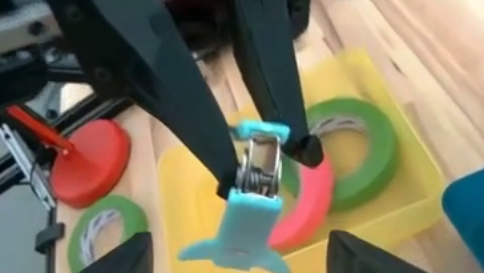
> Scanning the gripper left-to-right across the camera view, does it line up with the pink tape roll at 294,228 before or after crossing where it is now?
after
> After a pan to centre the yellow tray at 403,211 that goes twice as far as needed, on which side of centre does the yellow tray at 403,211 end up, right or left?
left
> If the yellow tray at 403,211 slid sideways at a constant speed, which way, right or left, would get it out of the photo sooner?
right
